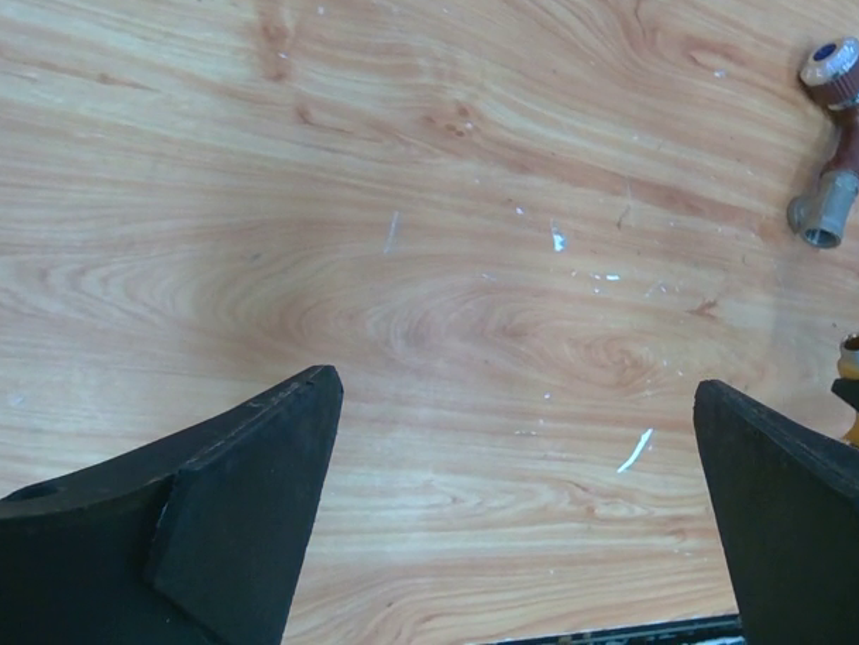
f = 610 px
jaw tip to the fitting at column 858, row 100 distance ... 377 millimeters
